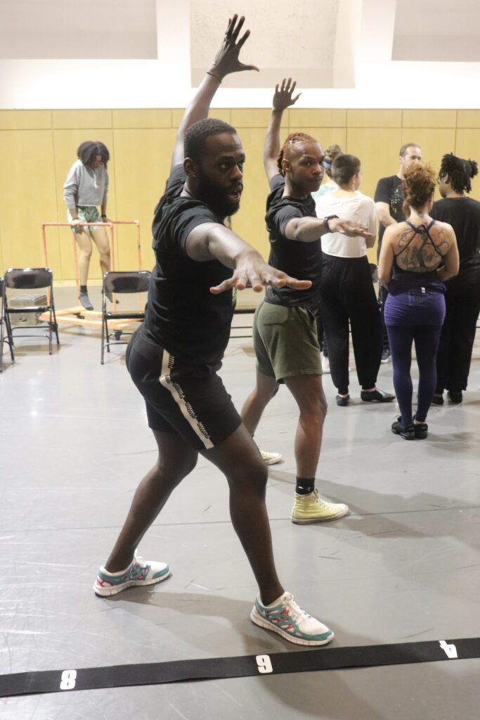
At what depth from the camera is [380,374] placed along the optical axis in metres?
5.08

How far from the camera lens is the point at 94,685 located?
5.89 feet

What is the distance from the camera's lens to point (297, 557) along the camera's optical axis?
2.46 metres

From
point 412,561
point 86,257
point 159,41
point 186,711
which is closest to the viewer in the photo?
point 186,711

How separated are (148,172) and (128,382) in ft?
19.3

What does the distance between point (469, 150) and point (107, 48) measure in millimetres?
5776

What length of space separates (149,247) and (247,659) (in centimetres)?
904

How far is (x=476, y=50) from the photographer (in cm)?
998

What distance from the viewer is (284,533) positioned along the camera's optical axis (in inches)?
104

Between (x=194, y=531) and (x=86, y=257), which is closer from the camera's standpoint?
(x=194, y=531)

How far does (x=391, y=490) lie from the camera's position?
303 centimetres

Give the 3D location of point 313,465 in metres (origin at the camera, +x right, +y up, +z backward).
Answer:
(0.31, -0.44, -2.73)

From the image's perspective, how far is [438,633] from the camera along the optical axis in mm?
2006

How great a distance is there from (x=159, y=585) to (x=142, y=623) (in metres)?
0.23

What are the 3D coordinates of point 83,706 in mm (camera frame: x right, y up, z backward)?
(-416, -924, -1720)

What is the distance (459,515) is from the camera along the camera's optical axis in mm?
2768

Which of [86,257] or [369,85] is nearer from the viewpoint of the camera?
[86,257]

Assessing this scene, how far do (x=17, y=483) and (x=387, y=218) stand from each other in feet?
11.0

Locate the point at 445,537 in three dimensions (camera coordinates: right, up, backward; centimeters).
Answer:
(82, -71, -259)

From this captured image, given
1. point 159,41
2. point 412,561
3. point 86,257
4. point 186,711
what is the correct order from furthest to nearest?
point 159,41
point 86,257
point 412,561
point 186,711

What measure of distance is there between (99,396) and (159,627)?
2.66 m

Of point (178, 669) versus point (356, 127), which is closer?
point (178, 669)

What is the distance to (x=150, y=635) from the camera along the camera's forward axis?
2.02m
